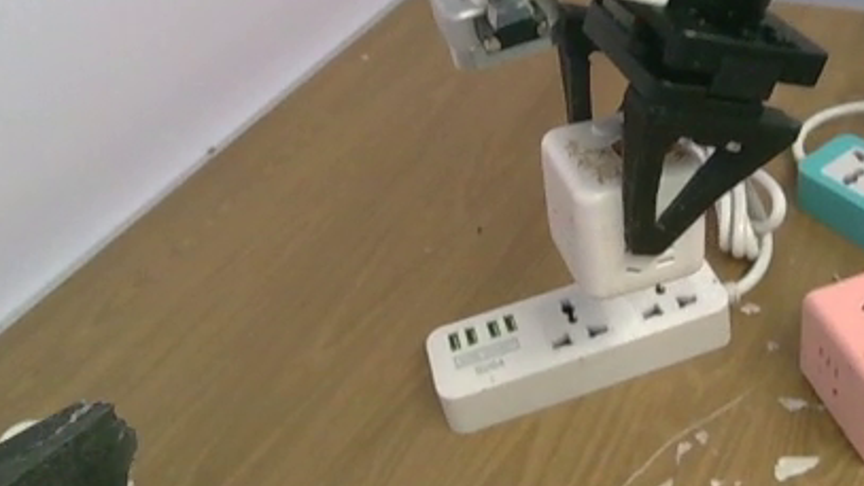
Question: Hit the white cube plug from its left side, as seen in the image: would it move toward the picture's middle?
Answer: no

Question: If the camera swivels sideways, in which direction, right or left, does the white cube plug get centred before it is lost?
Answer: right

